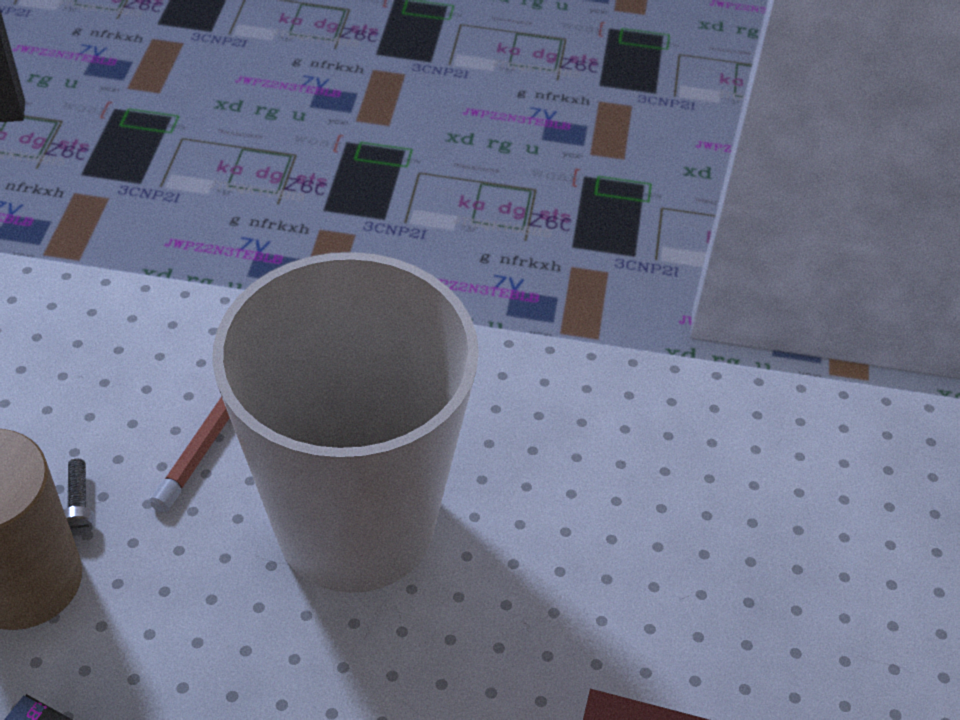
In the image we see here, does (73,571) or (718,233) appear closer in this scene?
(73,571)

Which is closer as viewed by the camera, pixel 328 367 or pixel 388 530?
pixel 388 530

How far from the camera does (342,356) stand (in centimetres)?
44.5

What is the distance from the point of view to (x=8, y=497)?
40.0cm

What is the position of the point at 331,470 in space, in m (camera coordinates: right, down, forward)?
(-0.041, 0.030, 0.379)

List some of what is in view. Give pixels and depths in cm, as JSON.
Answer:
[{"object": "cup", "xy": [346, 388], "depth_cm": 45.5}]

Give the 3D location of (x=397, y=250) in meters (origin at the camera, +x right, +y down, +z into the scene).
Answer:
(-0.109, -0.145, 1.829)

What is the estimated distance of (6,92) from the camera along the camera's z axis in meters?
0.364

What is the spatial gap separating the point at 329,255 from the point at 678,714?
167 millimetres

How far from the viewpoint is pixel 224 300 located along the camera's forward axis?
0.528 metres

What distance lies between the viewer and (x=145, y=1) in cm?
214.0

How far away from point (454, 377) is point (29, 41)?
1844 mm

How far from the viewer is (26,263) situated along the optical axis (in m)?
0.536

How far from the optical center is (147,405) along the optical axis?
495 mm

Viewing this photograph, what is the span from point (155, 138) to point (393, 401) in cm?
158.4

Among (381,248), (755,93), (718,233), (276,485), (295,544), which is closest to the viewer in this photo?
(276,485)

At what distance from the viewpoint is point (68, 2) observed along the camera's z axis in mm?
2131

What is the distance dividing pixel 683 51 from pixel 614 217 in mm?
385
